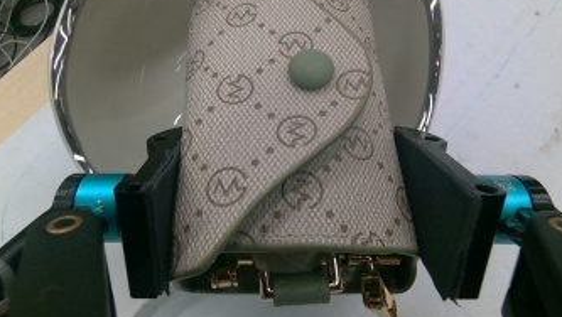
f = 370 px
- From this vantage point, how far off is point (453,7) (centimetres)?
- 22.1 centimetres
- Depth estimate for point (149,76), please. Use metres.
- 0.153 metres
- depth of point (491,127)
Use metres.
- 0.193 metres
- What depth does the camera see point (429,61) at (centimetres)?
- 12.3 centimetres
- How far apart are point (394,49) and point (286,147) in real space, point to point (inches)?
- 2.9 inches
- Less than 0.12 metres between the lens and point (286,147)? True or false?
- true
